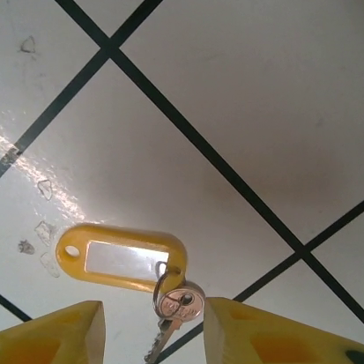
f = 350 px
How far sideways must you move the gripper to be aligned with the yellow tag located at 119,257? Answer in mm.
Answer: 12 millimetres left
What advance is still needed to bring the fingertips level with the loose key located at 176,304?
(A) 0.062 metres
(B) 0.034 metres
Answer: B
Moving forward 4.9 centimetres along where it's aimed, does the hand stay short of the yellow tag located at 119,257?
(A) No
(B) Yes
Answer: A
